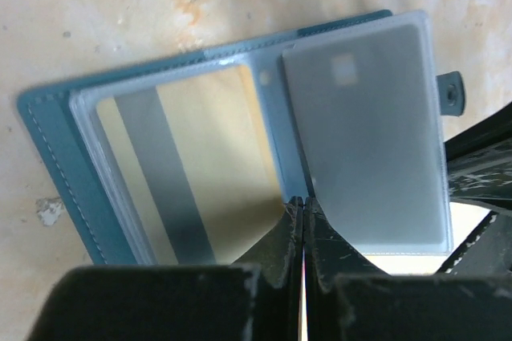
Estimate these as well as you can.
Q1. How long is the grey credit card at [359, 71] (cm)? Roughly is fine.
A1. 9

